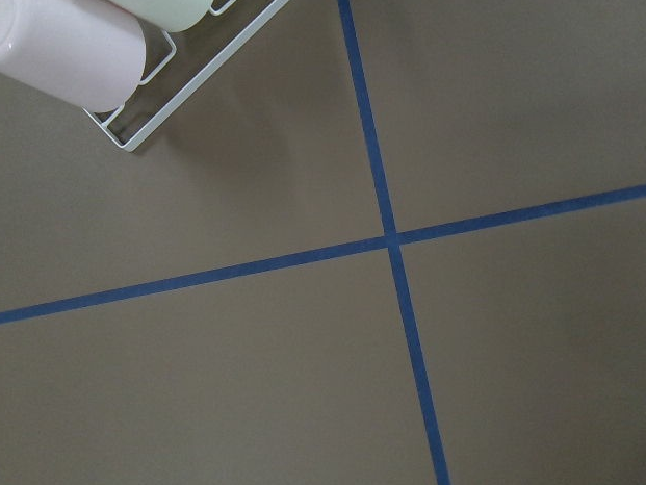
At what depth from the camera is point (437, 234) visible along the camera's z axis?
1.269 feet

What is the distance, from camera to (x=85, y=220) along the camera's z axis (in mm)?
421

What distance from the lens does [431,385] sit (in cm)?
38.0

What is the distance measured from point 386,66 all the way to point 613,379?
0.30 metres

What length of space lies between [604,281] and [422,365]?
154 mm

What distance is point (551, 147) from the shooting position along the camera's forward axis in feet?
1.25

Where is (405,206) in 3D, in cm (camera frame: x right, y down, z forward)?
(6.6, -2.9, 39.1)

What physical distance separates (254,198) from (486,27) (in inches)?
9.21

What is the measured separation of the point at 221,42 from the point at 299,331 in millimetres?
254

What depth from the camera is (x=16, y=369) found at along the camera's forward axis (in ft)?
1.38

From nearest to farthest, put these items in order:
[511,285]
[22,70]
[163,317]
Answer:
[22,70]
[511,285]
[163,317]

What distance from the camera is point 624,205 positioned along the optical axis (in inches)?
14.67

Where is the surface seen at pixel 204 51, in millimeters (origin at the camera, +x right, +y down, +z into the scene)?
(-102, -164, 417)

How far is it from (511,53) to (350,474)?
1.182 feet

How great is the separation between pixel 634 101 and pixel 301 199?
0.891 ft

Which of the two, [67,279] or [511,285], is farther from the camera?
[67,279]

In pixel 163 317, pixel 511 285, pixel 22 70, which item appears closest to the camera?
pixel 22 70

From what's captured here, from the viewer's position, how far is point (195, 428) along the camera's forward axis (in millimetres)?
399

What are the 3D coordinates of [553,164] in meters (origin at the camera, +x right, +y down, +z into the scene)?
(0.181, -0.061, 0.380)

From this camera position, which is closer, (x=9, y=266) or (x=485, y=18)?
(x=485, y=18)

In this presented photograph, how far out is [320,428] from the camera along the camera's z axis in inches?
15.28

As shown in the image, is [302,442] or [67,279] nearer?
[302,442]

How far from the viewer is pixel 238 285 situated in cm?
40.2
